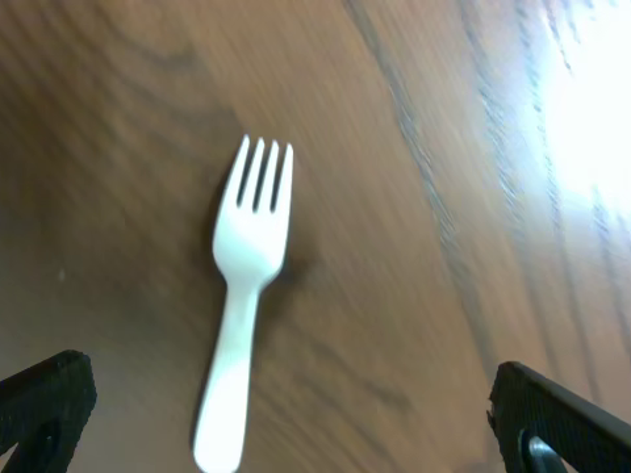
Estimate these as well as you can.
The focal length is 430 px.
Query: Depth order question: does the spot at pixel (88, 379) come after the spot at pixel (263, 358) going away from the camera? Write 1 for yes and 0 for no.
Result: 0
Query: Tell me the distance between the camera and the spot at pixel (78, 24).
Result: Approx. 14.3 centimetres.
Query: camera to the spot at pixel (305, 423) distance pls
Result: Approx. 19.8 centimetres.
Query: So how far away from us is the spot at pixel (404, 315) in this picture?
Result: Approx. 17.4 centimetres.
